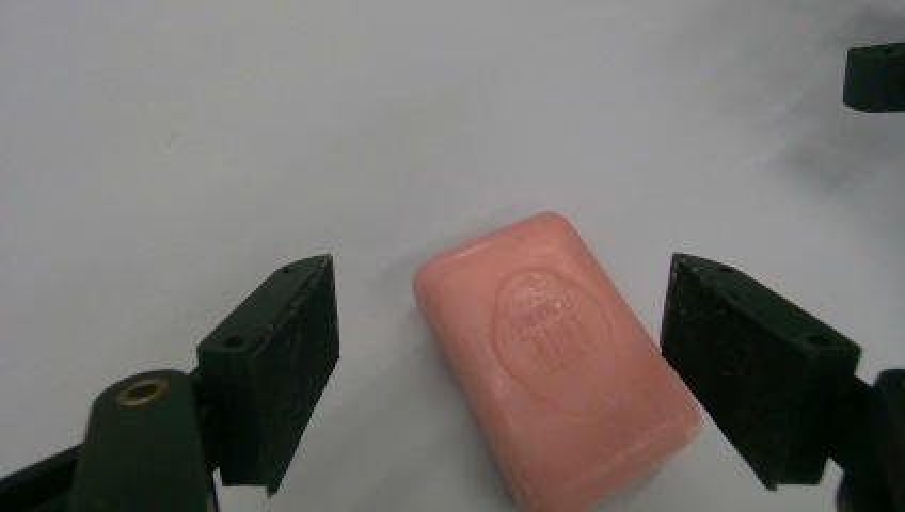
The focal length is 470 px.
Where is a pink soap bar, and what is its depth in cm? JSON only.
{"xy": [585, 408], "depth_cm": 11.8}
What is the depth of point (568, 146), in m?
0.192
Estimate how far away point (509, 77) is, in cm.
20.8
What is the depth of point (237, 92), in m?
0.199
